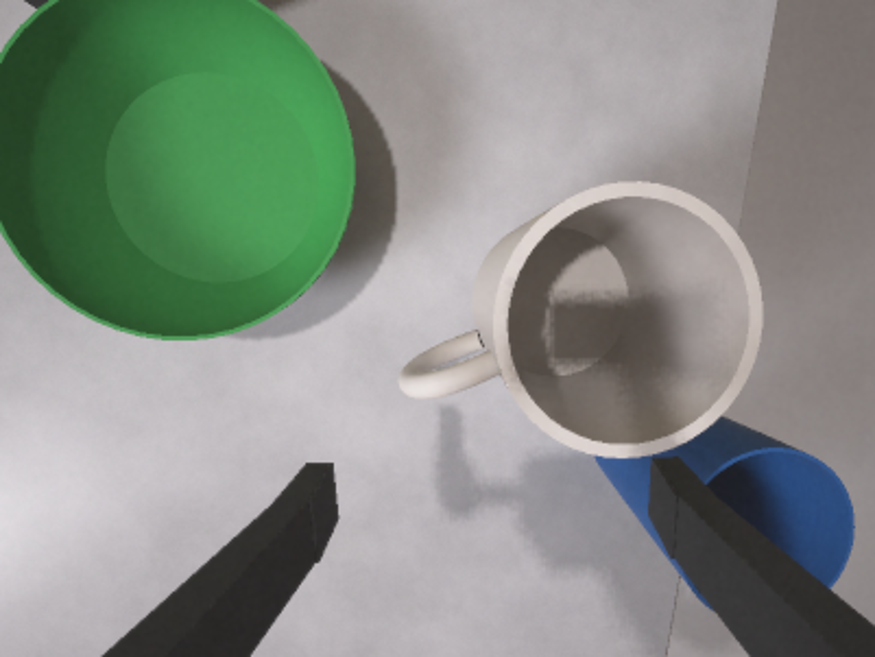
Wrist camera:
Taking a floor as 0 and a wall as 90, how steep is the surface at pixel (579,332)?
about 0 degrees
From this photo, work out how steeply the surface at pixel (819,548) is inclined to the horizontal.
about 89 degrees
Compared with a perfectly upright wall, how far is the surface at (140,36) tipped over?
about 31 degrees
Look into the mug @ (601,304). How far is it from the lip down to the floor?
about 10.6 cm
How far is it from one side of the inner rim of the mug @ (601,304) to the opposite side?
about 8.3 cm
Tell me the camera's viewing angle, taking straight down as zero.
about 7 degrees
